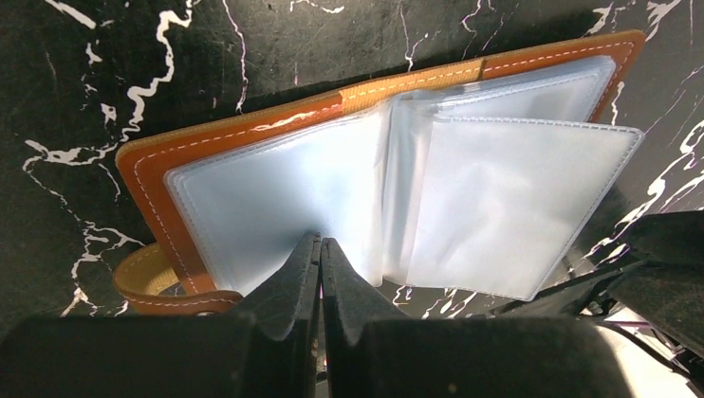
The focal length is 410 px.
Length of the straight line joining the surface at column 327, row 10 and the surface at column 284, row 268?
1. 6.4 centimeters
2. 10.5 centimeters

1. 6.4 centimeters

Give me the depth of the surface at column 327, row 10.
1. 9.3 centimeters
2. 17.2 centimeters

1. 9.3 centimeters

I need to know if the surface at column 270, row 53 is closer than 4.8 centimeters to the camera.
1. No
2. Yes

1. No

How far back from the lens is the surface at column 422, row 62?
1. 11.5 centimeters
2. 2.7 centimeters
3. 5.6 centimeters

1. 11.5 centimeters

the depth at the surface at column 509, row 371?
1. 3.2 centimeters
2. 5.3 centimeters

1. 3.2 centimeters

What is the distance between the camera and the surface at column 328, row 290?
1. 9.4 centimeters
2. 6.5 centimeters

1. 9.4 centimeters

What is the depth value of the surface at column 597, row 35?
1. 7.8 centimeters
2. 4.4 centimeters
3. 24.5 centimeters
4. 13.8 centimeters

4. 13.8 centimeters

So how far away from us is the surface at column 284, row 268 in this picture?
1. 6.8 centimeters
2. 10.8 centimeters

2. 10.8 centimeters

